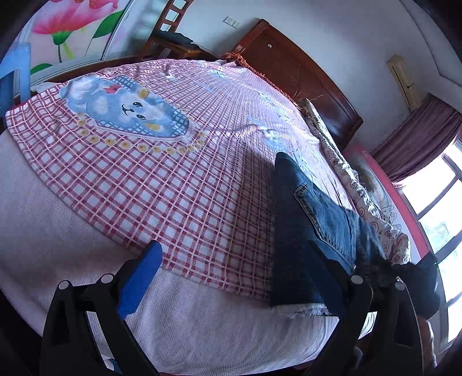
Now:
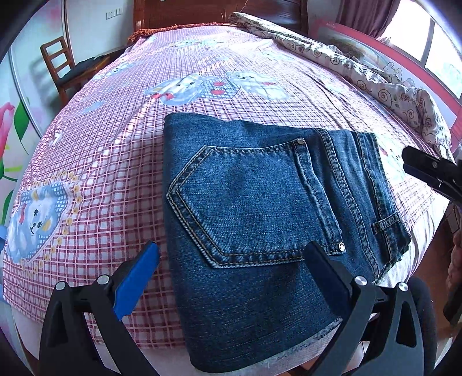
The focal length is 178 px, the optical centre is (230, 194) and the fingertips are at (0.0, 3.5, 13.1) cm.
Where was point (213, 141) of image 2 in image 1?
[307, 184]
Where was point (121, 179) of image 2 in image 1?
[240, 162]
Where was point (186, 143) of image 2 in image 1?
[299, 177]
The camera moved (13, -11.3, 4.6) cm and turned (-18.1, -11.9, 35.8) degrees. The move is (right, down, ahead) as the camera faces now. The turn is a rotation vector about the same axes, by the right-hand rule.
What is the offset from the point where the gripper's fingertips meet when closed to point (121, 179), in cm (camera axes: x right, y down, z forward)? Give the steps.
Same point in image 1: (240, 162)
Lens distortion: too large to triangulate
Depth by eye: about 17.1 cm
Right of the camera: about -12.2 cm
Down from the camera: about -1.6 cm
Offset = (right, down, depth) - fingertips = (-12.2, -1.6, 17.1) - (0.0, 3.5, 13.1) = (-12.2, -5.1, 4.0) cm
Would closing now pinch that exact spot? no
